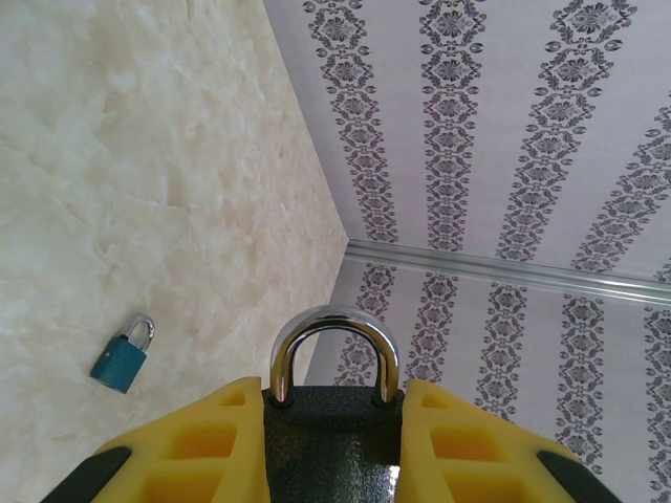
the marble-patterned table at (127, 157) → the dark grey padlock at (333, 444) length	12 inches
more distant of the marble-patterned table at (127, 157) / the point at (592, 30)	The point at (592, 30)
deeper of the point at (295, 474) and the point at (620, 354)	The point at (620, 354)
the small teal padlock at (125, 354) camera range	13 inches
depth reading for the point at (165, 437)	3 inches
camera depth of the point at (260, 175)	20 inches
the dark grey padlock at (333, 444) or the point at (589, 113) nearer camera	The dark grey padlock at (333, 444)
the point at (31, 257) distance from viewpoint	10 inches
